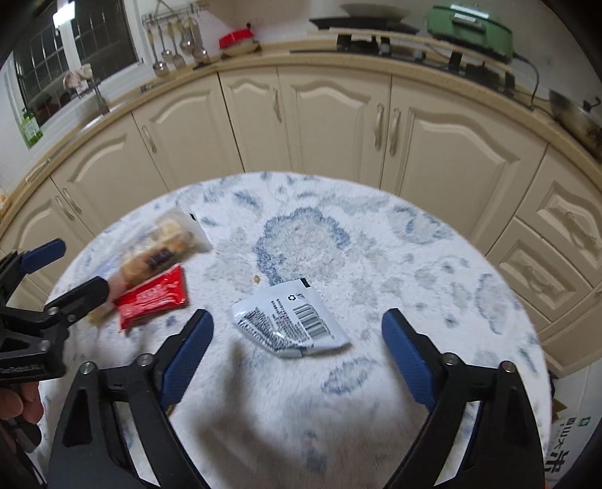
the surface at (x=461, y=102)–the surface at (x=117, y=172) distance	1.17 m.
nearest to cam (the surface at (x=246, y=342)|the surface at (x=159, y=255))	The surface at (x=246, y=342).
grey wrapper pixel	(x=290, y=324)
depth at the round table seen at (x=433, y=263)	0.15 m.
